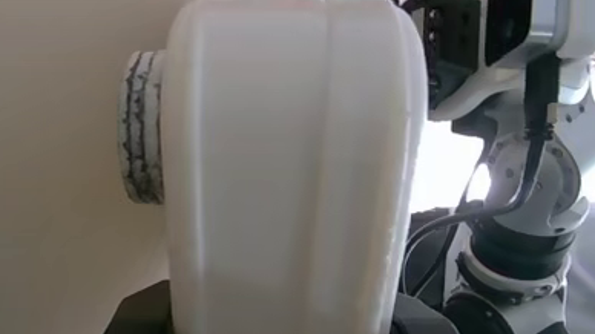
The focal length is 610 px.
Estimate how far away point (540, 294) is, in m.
0.37
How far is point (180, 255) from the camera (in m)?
0.07
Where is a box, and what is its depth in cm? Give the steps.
Position in the image: (292, 268)
Edges: (170, 281), (397, 281)
Size in pixels = 397 − 170 = 227 px
True size ≈ 2.4 cm
Distance = focal length × true size ÷ size in pixels = 610 × 2.4 ÷ 227 = 6.4 cm
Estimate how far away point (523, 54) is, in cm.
23.0
